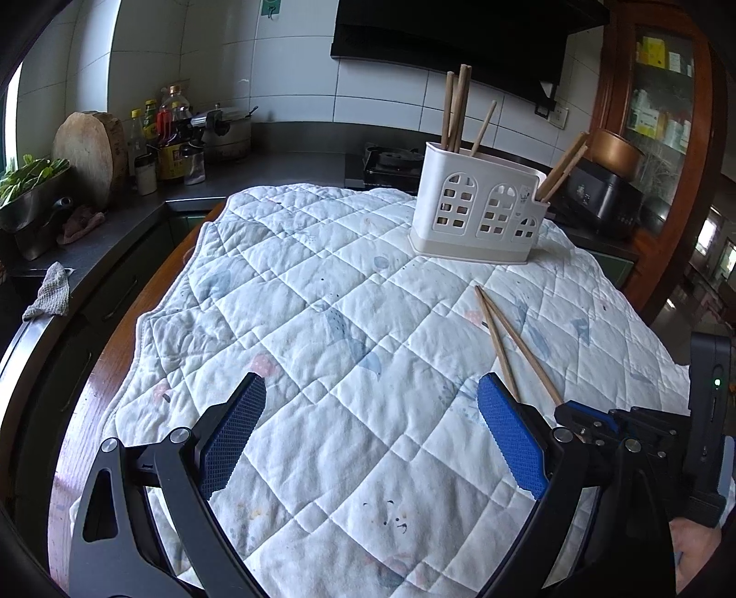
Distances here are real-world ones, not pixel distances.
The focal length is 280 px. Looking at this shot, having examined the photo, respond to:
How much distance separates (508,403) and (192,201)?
70.4 cm

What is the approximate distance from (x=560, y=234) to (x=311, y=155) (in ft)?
2.731

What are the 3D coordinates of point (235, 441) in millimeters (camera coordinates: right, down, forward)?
(-46, 49, 80)

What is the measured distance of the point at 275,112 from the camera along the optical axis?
872mm

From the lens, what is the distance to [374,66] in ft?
2.582

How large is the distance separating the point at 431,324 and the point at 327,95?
0.994m

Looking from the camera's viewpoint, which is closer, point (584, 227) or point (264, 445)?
point (264, 445)

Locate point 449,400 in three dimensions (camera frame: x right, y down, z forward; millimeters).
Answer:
(61, 81, 208)

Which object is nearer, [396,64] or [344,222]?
[344,222]

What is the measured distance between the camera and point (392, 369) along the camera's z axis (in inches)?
8.94

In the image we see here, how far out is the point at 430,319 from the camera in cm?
28.0

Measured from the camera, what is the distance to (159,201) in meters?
0.529

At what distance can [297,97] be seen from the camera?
0.844 m

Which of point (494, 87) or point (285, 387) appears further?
point (494, 87)

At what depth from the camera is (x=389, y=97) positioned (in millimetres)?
875

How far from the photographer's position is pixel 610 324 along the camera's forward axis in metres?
0.314

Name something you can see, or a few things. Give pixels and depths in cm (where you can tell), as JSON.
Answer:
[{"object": "dark counter", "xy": [229, 175], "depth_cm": 68.3}, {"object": "round chopping block", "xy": [90, 147]}, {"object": "holder", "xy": [478, 215], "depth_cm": 34.4}, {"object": "wooden cabinet", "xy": [652, 137]}]

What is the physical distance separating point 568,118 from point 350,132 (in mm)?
1029
